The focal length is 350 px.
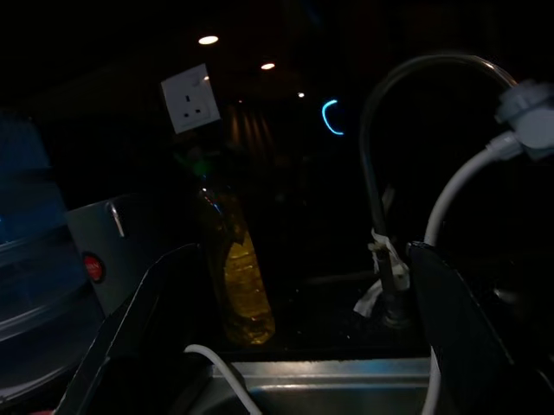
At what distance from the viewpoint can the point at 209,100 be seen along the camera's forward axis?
0.505m

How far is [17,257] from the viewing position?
491 mm

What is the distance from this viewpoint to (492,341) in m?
0.066

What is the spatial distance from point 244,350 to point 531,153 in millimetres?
401

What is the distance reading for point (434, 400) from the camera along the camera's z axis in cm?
35.5

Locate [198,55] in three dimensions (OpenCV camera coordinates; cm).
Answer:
(-11.3, -20.7, 49.4)

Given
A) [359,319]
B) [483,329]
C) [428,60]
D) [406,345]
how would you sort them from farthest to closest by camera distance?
[359,319], [406,345], [428,60], [483,329]

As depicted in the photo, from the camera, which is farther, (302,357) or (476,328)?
(302,357)

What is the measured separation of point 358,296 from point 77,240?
398 millimetres

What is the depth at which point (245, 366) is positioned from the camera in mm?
460

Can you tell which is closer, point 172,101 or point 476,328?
point 476,328

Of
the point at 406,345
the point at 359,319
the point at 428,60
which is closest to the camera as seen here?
the point at 428,60

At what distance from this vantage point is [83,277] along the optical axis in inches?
22.85

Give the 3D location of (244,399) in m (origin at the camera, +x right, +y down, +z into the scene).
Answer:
(-0.040, 0.242, 0.417)

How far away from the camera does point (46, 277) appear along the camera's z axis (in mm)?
539

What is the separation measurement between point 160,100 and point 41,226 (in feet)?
0.930

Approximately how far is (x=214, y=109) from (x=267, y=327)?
320mm

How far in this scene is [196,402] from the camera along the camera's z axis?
0.433 m

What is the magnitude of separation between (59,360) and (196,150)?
37.7 cm

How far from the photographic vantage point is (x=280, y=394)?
1.386ft

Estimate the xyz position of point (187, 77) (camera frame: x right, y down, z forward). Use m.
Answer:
(-0.132, -0.180, 0.507)

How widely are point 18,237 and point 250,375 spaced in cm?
40.9

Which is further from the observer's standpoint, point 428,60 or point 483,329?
point 428,60
